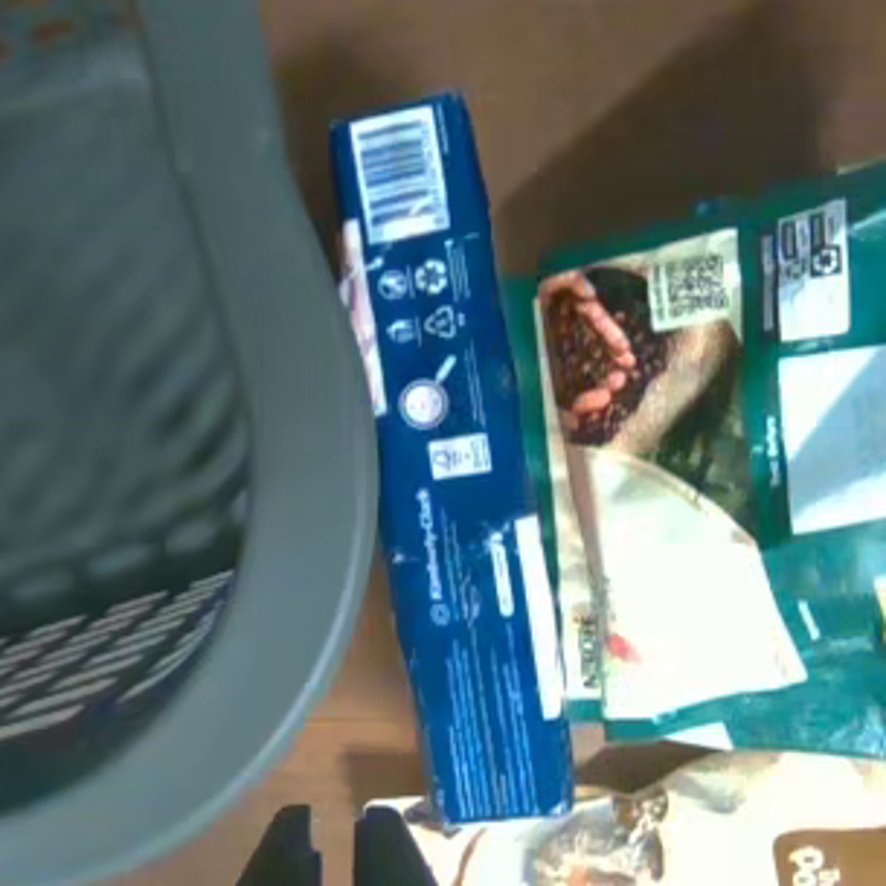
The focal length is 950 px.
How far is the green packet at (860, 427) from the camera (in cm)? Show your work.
Actual span ≈ 20.5 cm
Opposite edges: (852, 169), (872, 755)
Span in pixels = √((872 - 852)² + (755 - 169)²) = 586 px
Distance = focal length × actual span / span in pixels = 950 × 20.5 / 586 = 33.2 cm
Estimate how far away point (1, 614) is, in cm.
41.7
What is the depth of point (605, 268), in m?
0.356
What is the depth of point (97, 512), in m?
0.411
